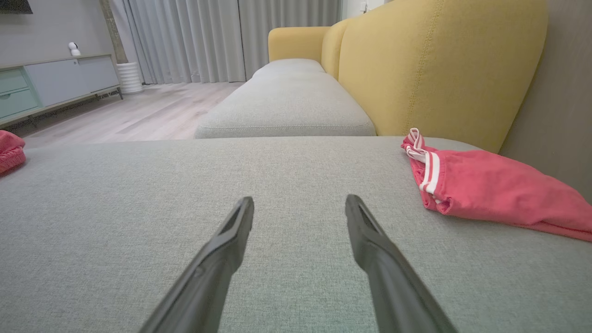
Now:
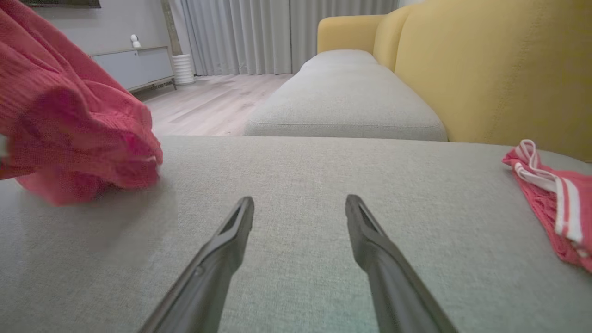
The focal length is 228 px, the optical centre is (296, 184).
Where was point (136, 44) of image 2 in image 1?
[75, 52]
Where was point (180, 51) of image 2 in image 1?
[126, 59]
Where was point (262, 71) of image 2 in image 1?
[216, 79]
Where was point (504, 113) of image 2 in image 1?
[414, 111]
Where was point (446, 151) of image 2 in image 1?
[362, 142]
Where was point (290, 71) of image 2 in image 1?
[244, 79]
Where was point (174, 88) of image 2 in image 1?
[120, 97]
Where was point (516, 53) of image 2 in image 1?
[417, 61]
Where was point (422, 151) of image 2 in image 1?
[343, 142]
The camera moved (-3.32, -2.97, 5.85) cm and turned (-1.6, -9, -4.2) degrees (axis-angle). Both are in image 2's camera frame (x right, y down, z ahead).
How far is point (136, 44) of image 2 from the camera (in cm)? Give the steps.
Match in image 1: (75, 52)
Lens distortion: too large to triangulate
Depth ≈ 262.5 cm
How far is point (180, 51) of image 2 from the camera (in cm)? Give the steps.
Match in image 1: (126, 59)
Lens distortion: small
With the camera's turn undone = (126, 59) rotated by (1.6, 9, 4.2) degrees = (183, 53)
Shift in x = 183 - 180 = 3 px, too small to triangulate
Depth ≈ 326.2 cm
